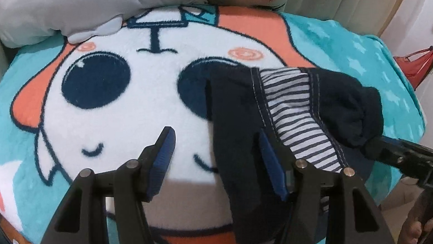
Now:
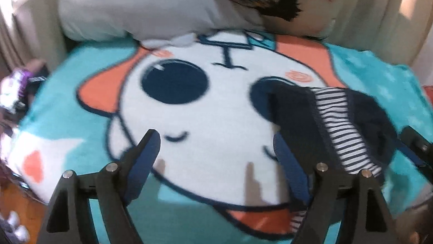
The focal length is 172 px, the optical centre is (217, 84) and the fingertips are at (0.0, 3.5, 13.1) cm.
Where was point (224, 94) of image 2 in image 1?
[148, 87]
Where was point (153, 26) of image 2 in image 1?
[75, 18]
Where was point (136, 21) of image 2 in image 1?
[57, 15]
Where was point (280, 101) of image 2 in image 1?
[213, 92]
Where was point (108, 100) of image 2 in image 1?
[35, 113]
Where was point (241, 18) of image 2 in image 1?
out of view
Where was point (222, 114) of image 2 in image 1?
[144, 115]
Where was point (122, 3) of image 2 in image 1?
out of view
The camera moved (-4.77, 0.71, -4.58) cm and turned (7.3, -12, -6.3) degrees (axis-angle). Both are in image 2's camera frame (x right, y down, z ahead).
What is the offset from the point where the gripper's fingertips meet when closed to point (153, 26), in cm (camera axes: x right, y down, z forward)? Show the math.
In image 1: (75, 18)
Lens distortion: too large to triangulate
Depth by eye ~ 27.3 cm
Right of the camera ~ -11.2 cm
Down from the camera ~ -10.0 cm
Offset = (right, down, depth) - fingertips = (-11.2, -10.0, 27.3) - (0.0, 3.5, 13.1) = (-11.2, -13.5, 14.2) cm
Between the fingers? no
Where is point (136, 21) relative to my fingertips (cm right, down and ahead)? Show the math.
In image 1: (57, 15)
Lens distortion: too large to triangulate
Depth by eye ~ 25.9 cm
Right of the camera ~ -14.0 cm
Down from the camera ~ -10.9 cm
Offset = (right, down, depth) - fingertips = (-14.0, -10.9, 25.9) - (0.0, 3.5, 13.1) = (-14.0, -14.4, 12.8) cm
Between the fingers? no
